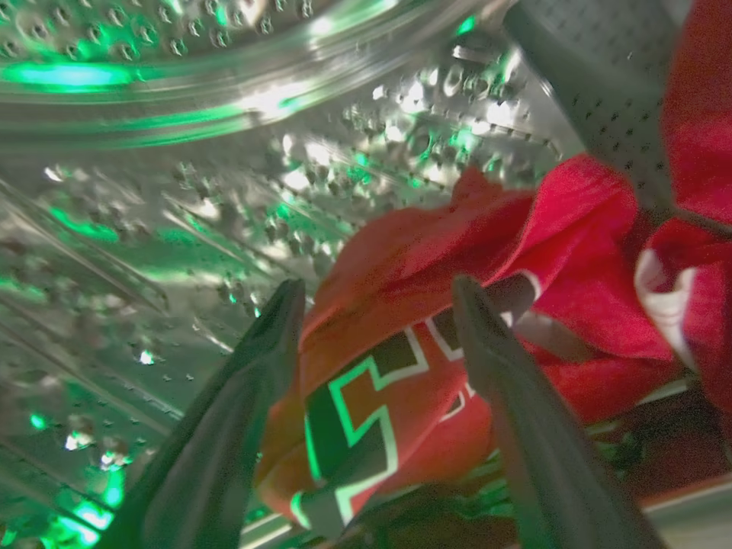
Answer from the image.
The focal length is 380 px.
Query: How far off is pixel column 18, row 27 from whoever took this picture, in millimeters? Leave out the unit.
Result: 214
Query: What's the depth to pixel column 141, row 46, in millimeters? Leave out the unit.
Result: 240
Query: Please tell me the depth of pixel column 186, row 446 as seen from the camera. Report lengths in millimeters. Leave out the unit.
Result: 64
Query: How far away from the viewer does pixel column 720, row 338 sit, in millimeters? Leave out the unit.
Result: 126
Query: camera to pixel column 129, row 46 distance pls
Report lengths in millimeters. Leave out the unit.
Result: 237
